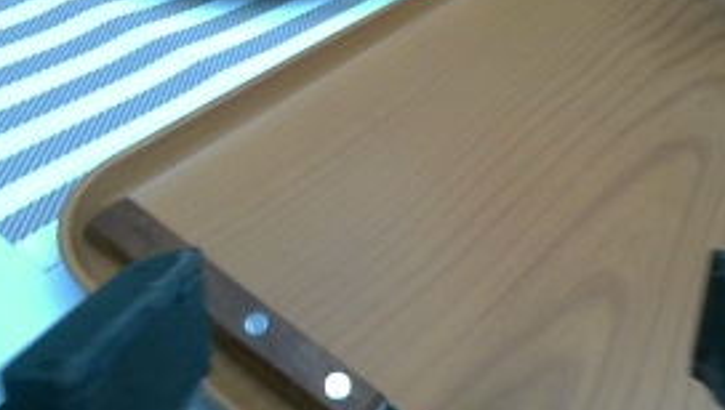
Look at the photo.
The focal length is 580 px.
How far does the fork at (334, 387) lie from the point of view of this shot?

The fork at (334, 387) sits about 13.9 cm away.

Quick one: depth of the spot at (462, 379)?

Looks like 15.6 cm.

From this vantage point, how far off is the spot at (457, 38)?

That's 27.4 cm.

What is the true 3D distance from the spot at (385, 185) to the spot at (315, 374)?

Approximately 8.3 cm.

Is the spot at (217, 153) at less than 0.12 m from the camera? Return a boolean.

false

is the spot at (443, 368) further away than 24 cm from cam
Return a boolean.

false

